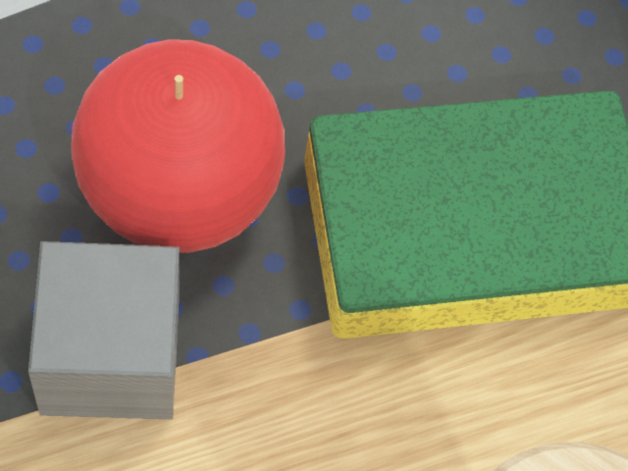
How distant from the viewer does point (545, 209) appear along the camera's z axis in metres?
0.484

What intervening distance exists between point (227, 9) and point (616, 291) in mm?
177

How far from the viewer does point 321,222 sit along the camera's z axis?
19.23 inches

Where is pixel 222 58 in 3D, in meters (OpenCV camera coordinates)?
(-0.029, -0.056, 0.466)

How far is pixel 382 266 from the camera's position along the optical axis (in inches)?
18.53

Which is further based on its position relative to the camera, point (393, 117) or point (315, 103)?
point (315, 103)

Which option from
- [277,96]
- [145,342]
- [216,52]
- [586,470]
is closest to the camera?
[586,470]

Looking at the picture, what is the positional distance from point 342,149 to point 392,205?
0.085 ft

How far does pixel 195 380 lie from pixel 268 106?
0.304ft

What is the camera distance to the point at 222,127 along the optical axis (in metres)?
0.452

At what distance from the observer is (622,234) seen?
483 millimetres

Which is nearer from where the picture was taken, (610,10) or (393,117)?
(393,117)

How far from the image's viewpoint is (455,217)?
0.480 meters

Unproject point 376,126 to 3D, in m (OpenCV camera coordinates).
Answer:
(0.021, -0.037, 0.493)

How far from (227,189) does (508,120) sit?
0.347 ft

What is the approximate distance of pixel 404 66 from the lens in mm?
540

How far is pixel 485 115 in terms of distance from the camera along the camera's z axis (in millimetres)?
498
